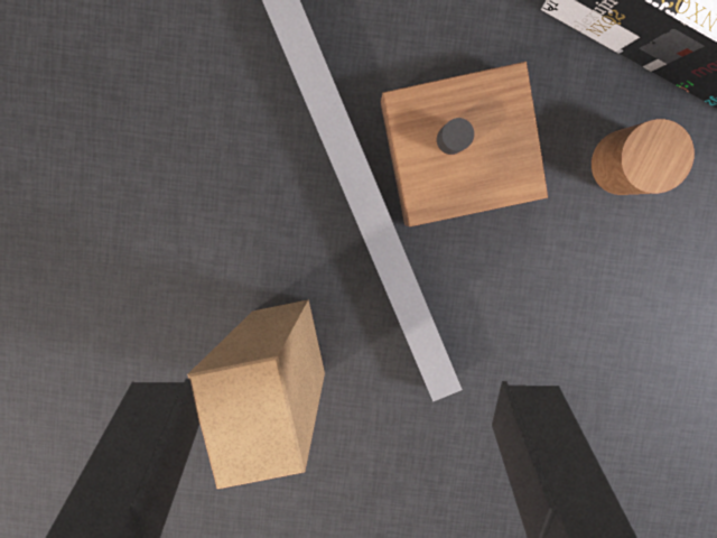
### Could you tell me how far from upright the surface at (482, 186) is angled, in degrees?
90

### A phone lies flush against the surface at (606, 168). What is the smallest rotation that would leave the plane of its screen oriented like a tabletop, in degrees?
90

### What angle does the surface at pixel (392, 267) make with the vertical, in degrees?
90

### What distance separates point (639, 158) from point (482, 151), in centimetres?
6.4

